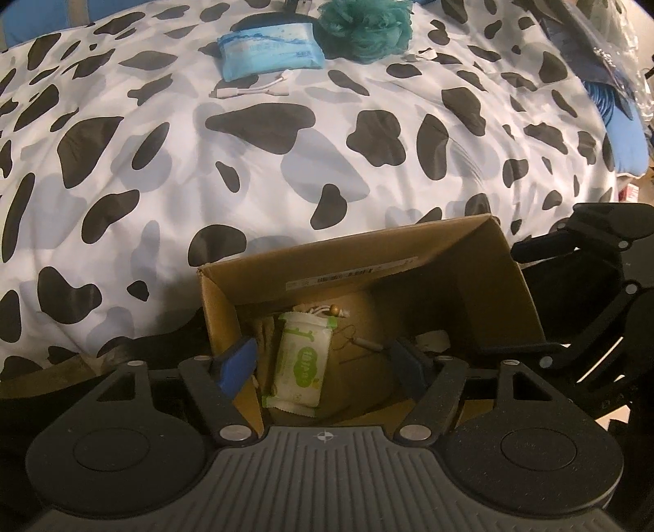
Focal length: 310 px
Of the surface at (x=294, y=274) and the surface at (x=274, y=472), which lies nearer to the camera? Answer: The surface at (x=274, y=472).
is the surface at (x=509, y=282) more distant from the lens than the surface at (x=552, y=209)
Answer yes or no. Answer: No.
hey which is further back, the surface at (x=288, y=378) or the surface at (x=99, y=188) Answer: The surface at (x=288, y=378).
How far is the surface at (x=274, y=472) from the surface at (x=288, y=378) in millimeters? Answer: 262 mm.
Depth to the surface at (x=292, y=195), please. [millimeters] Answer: 255 mm.
